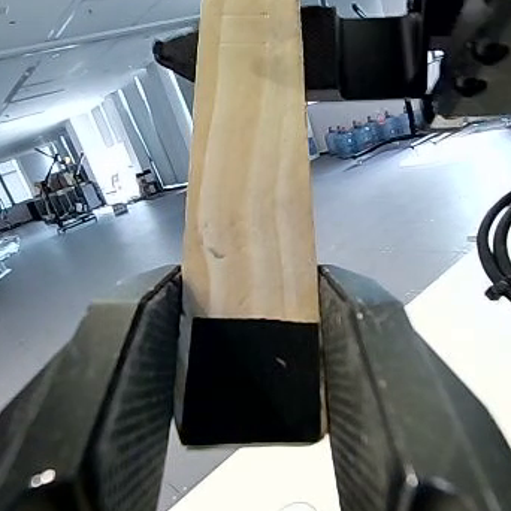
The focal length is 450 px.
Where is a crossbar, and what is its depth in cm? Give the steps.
Location: (247, 145)
Endpoints: (189, 188), (312, 185)
Size in the image = sqrt((312 - 189)**2 + (188 - 185)**2) = 123 px
Actual size ~ 2.9 cm
Distance from the camera = focal length * actual size / size in the image = 450 * 2.9 / 123 = 10.6 cm
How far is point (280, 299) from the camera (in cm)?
9.6
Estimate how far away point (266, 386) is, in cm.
9.2
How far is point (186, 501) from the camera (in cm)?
50.9
